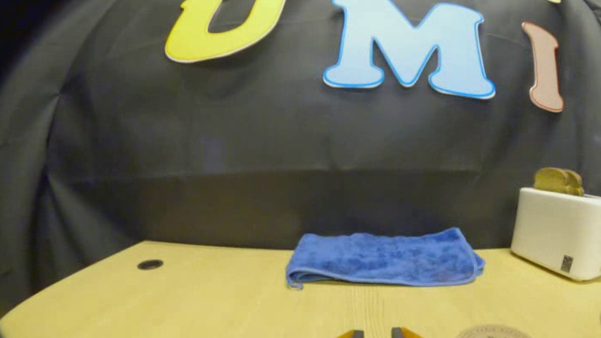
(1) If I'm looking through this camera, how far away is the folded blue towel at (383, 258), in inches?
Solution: 17.2 in, roughly.
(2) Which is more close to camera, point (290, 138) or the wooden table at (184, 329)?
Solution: I'd say the wooden table at (184, 329).
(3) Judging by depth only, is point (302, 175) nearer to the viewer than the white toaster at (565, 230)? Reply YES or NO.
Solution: NO
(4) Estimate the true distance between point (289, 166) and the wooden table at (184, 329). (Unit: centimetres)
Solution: Straight line: 40.6 cm.
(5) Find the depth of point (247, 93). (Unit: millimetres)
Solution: About 601 mm from the camera.
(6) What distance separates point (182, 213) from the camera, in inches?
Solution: It's roughly 24.6 in from the lens.
